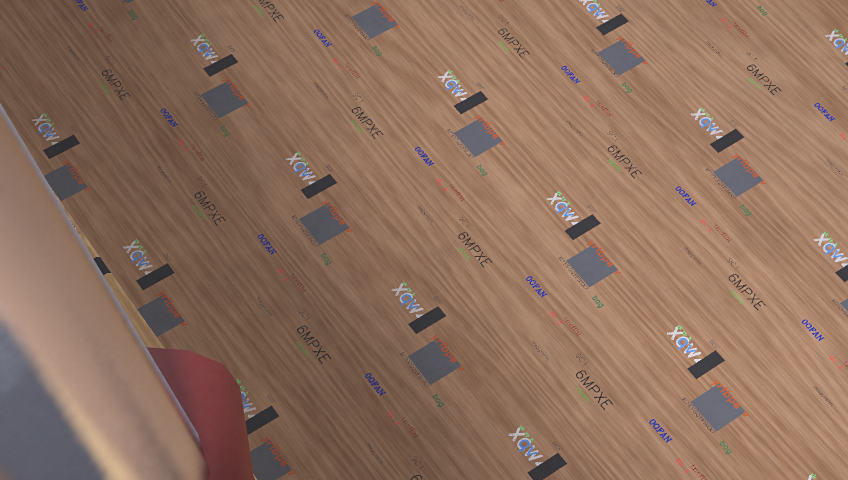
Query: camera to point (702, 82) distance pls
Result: 5.9 feet
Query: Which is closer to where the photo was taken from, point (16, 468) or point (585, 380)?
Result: point (16, 468)
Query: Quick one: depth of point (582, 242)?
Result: 5.5 feet
